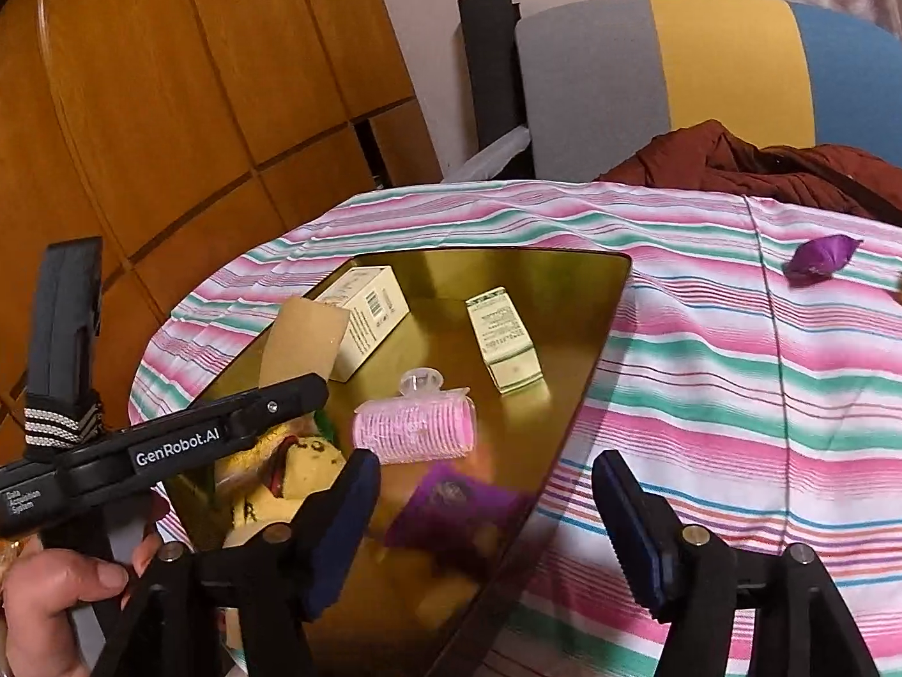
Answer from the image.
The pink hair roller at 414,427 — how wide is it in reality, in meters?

roughly 0.067 m

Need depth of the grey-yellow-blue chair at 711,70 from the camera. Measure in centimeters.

roughly 61.4 cm

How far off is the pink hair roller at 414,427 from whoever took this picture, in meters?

roughly 0.198 m

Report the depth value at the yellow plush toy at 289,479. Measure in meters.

roughly 0.159 m

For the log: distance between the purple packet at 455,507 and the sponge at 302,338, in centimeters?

roughly 12.6 cm

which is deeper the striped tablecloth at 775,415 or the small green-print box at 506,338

the small green-print box

